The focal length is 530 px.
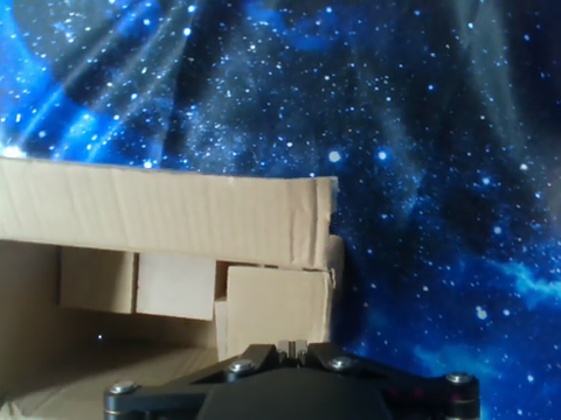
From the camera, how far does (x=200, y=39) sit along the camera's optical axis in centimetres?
42.9

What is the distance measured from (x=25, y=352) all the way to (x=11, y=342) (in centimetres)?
2.0

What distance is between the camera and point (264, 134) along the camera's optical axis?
0.43 meters

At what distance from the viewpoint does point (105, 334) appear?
468 millimetres

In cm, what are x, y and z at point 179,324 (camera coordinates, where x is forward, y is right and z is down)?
(45.2, -8.5, 9.7)

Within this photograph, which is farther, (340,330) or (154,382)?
(340,330)

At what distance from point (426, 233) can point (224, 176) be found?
208mm

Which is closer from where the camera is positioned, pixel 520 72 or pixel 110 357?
pixel 520 72

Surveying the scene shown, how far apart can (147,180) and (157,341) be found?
0.23 m

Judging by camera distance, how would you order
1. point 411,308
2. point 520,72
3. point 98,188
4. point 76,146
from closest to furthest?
1. point 98,188
2. point 520,72
3. point 411,308
4. point 76,146

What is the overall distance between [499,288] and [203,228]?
0.25 m

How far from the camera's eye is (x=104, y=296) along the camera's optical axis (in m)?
0.40

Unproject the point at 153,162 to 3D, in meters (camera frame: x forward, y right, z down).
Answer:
(0.448, -0.106, -0.040)

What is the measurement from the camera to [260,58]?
16.72 inches

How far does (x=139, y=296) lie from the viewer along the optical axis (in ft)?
1.29

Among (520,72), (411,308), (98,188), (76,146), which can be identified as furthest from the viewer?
(76,146)

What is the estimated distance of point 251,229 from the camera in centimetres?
28.2

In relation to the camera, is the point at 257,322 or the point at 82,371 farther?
the point at 82,371

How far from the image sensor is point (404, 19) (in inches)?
15.80

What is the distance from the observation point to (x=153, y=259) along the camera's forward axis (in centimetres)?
38.9

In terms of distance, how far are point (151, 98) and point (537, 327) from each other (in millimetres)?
359

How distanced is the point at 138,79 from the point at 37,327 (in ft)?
0.68

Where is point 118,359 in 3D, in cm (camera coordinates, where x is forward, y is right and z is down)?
(42.6, -12.8, 11.9)
